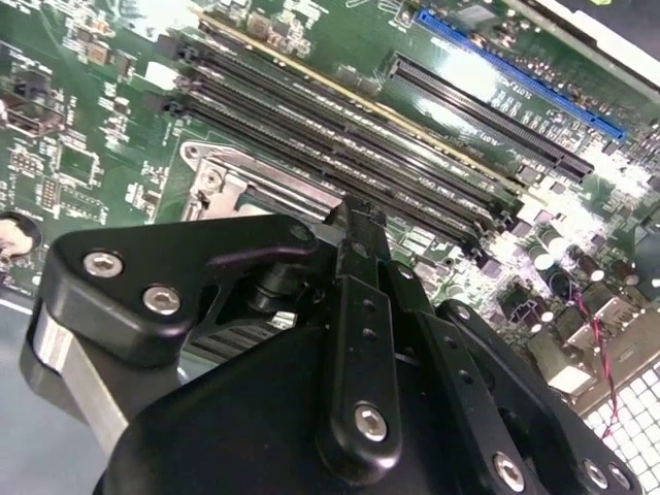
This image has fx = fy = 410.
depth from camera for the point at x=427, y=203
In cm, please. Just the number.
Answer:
17.7
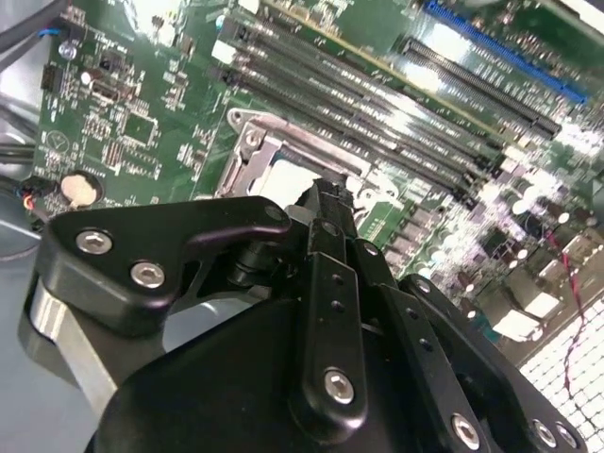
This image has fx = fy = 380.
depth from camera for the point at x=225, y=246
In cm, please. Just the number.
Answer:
9.6
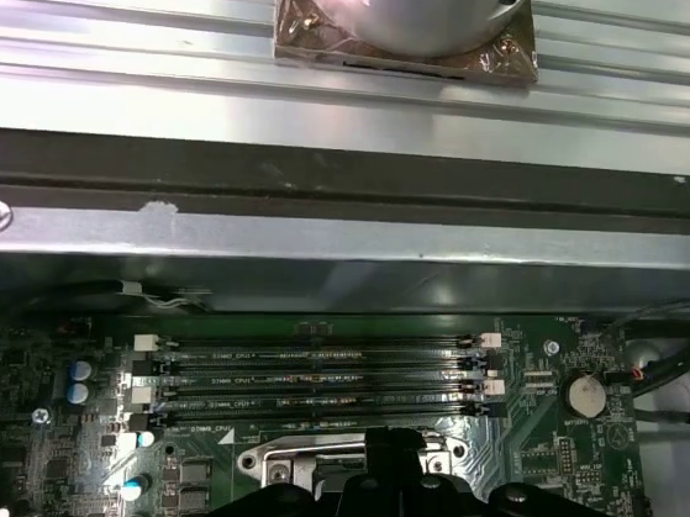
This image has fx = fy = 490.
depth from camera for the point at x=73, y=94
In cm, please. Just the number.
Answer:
25.5
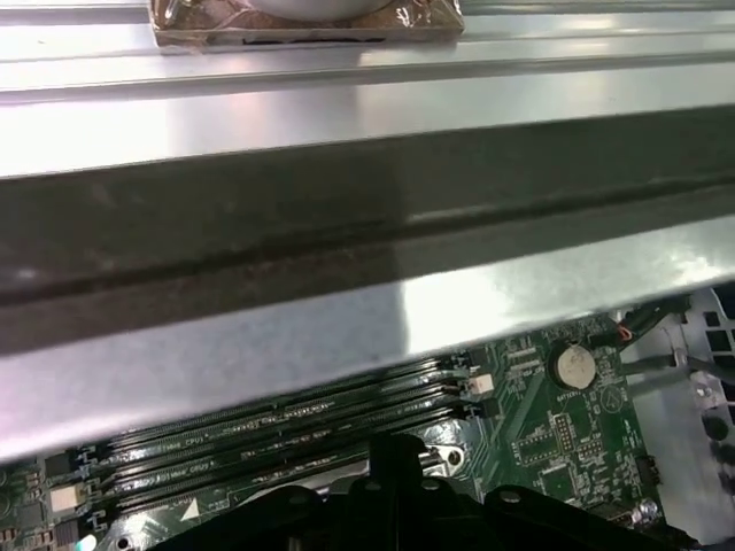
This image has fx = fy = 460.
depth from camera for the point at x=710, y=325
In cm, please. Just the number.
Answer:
23.7
